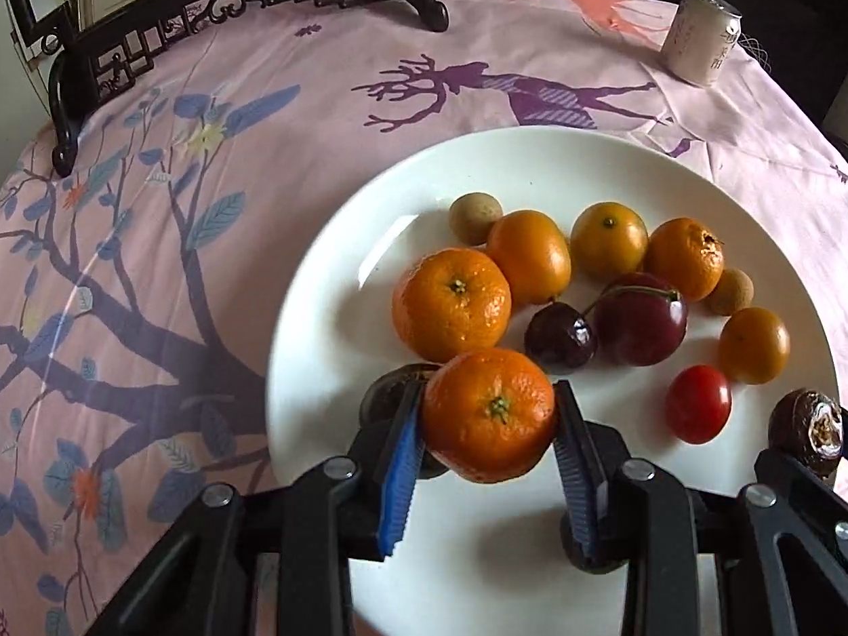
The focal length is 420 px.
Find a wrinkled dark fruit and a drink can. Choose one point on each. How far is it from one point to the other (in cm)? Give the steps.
Wrinkled dark fruit: pixel (560, 339), depth ≈ 15.4 cm
Drink can: pixel (707, 27), depth ≈ 28.8 cm
Gap across the image ≈ 30.9 cm
Depth gap = 28.8 - 15.4 = 13.4 cm
Distance = √(gap across the image² + depth gap²) = √(30.9² + 13.4²) = 33.7 cm
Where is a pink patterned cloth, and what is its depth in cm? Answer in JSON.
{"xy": [149, 388], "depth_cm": 14.5}
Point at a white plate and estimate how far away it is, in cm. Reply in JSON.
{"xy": [480, 593], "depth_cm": 11.9}
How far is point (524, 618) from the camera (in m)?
0.11
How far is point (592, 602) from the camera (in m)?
0.12
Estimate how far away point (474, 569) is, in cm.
12.6
